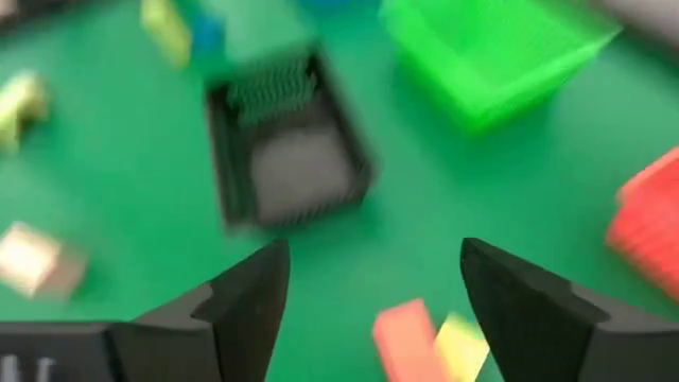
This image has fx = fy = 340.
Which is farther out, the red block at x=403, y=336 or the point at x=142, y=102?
Of the red block at x=403, y=336 and the point at x=142, y=102, the one sitting further away is the point at x=142, y=102.
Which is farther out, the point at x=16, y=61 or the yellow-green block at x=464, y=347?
Of the point at x=16, y=61 and the yellow-green block at x=464, y=347, the one sitting further away is the point at x=16, y=61.
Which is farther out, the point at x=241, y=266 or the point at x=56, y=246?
Of the point at x=241, y=266 and the point at x=56, y=246, the one sitting further away is the point at x=56, y=246.
